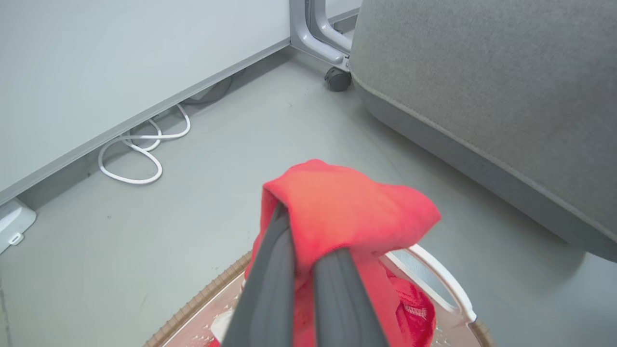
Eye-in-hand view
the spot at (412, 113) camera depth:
38.8cm
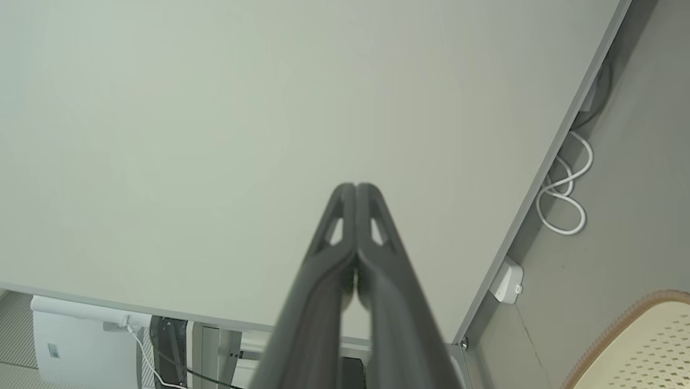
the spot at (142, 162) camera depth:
74.1cm
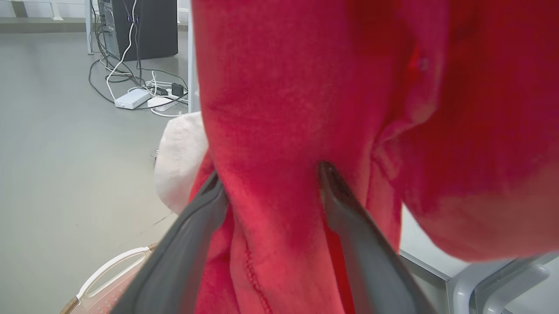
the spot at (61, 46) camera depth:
157.4cm
